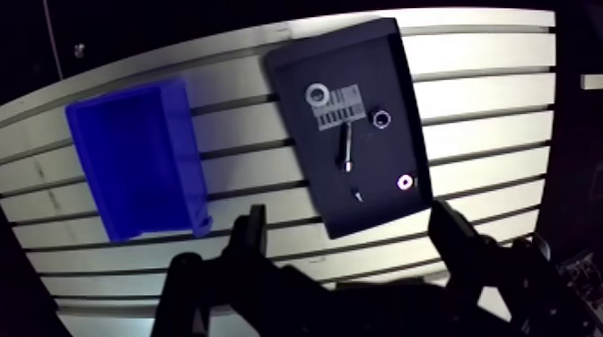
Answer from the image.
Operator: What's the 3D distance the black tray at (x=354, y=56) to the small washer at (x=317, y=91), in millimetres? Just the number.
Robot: 51
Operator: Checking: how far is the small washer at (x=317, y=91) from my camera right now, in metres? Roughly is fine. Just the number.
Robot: 0.33
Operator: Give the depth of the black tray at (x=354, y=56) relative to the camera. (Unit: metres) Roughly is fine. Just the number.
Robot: 0.32
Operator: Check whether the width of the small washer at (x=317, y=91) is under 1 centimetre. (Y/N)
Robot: N
